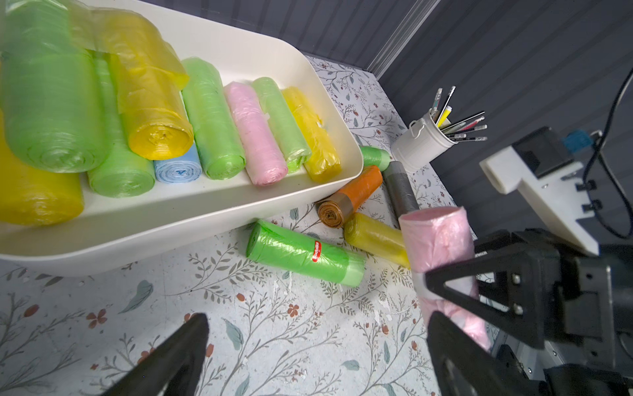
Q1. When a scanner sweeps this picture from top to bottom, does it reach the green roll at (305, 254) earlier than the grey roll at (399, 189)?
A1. no

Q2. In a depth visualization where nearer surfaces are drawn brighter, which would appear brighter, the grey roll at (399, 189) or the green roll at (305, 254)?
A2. the green roll

